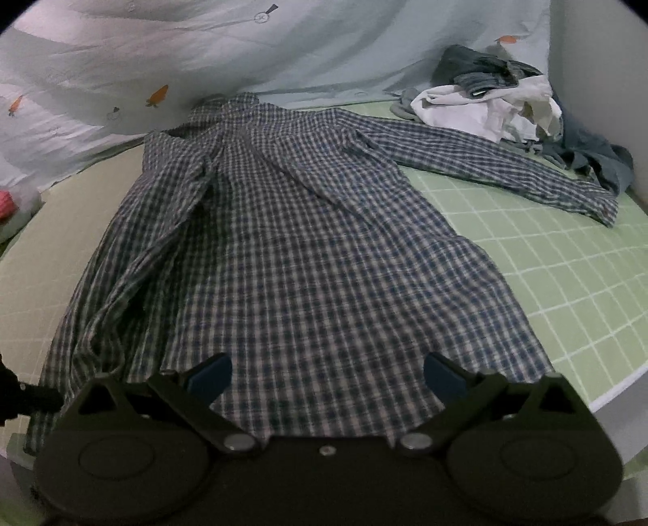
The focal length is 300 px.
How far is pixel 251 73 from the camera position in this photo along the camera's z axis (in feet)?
1.622

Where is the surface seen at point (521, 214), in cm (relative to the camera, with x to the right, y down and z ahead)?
(22.8, -7.4, 30.0)

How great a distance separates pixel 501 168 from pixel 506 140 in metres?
0.179

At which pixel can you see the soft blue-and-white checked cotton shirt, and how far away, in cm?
[308,251], 26.7 cm

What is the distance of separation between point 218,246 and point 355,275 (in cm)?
13.5

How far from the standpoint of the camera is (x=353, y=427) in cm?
16.8

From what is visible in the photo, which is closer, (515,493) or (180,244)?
(515,493)

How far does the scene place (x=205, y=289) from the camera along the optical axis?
0.782ft

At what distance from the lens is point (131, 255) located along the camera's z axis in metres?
0.249

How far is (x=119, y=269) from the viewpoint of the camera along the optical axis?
0.234 meters

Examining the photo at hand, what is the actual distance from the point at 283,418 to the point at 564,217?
1.285 ft

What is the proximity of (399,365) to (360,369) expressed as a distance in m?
0.027

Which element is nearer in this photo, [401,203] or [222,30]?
[401,203]

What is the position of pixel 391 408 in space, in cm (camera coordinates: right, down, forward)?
(3.8, 8.3, 17.4)

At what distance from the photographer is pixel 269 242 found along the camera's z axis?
0.897 ft

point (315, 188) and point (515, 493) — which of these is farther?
point (315, 188)

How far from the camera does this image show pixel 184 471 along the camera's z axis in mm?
42

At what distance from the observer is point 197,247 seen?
0.275 metres
